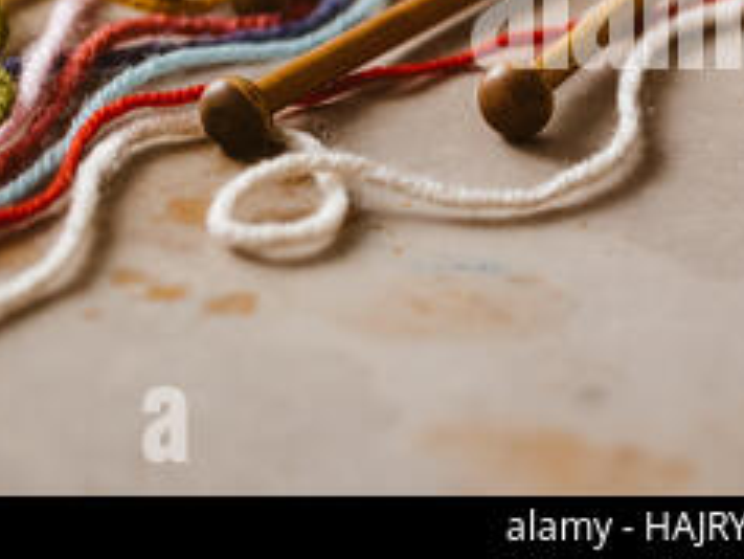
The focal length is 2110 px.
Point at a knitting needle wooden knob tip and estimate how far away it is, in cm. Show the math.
Pixel: (240, 120)
Opposite edges: (208, 86), (268, 155)
Span in the image = sqrt((268 - 208)^2 + (155 - 86)^2) = 91 px
Physical span: about 1.9 cm
Depth = focal length * physical span / span in the image = 2110 * 1.9 / 91 = 44.1 cm
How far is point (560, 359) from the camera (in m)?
0.404
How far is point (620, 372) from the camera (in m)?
0.401
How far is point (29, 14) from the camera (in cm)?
50.7
